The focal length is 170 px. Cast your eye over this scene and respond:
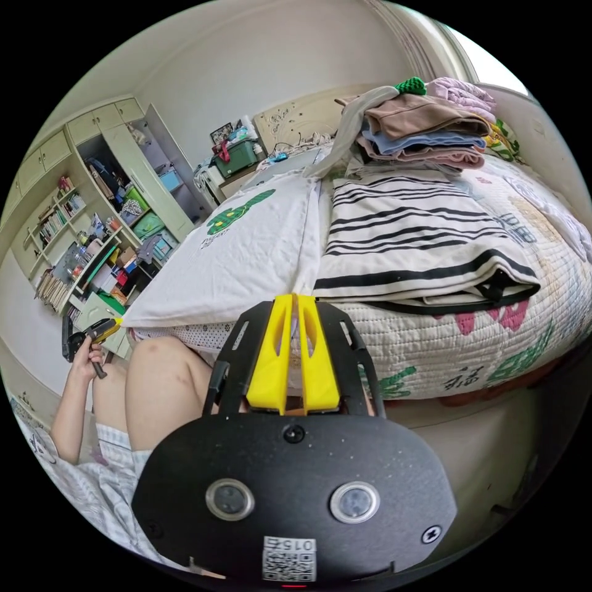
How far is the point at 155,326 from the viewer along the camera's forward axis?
1.187ft

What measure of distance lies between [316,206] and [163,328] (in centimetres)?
48.7

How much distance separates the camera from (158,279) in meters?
0.500

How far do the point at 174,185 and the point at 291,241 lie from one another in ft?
11.650

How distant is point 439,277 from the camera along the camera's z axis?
0.162 meters

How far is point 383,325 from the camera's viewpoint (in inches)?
7.65

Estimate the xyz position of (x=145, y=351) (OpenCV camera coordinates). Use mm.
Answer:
(-299, 104, 263)

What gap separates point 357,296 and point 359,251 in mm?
84

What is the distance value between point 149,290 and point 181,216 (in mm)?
2900

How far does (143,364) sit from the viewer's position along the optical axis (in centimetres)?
23.8

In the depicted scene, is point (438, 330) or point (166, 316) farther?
point (166, 316)

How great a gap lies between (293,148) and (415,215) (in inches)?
89.01

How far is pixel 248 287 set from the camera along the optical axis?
0.273 m

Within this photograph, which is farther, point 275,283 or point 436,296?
point 275,283

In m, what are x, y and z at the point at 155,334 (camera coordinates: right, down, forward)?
(-0.377, 0.095, 0.379)

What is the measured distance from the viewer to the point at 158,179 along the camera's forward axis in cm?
192.3

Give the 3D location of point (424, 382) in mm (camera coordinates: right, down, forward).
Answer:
(202, 126, 202)

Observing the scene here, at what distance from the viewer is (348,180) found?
1.306 feet

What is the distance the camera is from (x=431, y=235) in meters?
0.202

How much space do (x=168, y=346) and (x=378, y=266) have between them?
0.402m
